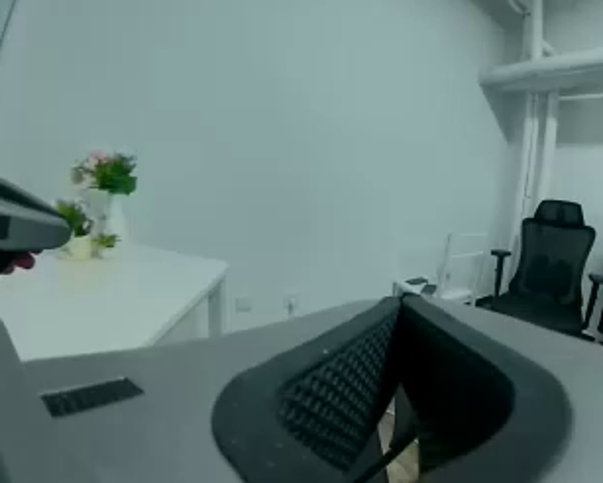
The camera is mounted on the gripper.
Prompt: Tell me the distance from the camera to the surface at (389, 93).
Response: 1.65 meters

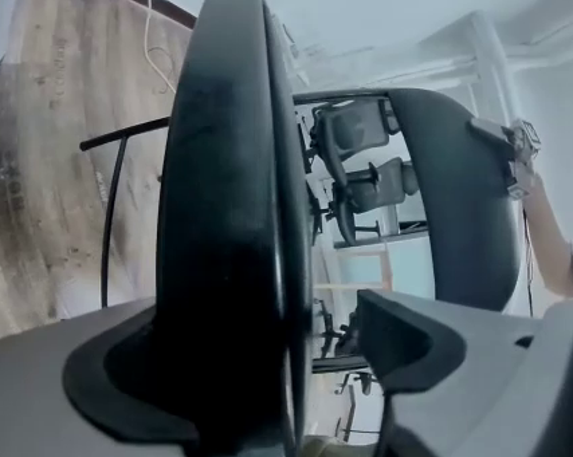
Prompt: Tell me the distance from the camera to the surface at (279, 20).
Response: 0.82 meters

